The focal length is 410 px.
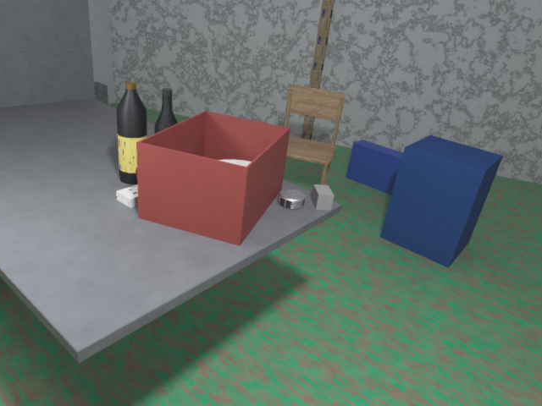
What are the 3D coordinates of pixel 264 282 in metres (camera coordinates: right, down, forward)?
(-0.034, 0.435, 2.242)

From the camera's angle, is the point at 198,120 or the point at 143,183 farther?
the point at 198,120

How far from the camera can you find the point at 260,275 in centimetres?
229.2

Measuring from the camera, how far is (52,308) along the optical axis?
0.786 m

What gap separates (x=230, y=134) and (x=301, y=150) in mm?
1555

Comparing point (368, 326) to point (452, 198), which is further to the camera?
point (452, 198)

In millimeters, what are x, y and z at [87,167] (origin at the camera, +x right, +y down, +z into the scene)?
(-621, -119, 1380)

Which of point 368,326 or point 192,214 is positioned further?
point 368,326

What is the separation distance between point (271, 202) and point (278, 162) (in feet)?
0.431

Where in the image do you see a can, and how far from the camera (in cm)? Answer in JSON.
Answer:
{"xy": [291, 199], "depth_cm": 126.9}

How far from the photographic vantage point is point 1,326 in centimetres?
175.2

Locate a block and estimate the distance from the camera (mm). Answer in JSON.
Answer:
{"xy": [322, 197], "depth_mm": 1286}

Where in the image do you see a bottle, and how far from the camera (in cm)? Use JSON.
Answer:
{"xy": [129, 132], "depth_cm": 123.0}

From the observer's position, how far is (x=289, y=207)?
1277mm

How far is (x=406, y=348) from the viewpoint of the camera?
192.2cm

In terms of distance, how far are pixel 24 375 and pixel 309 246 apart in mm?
1645

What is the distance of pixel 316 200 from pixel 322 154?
5.303 feet

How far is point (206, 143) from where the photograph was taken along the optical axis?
4.648ft

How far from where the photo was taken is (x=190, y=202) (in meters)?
1.051

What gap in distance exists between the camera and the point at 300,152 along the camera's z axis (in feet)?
9.337
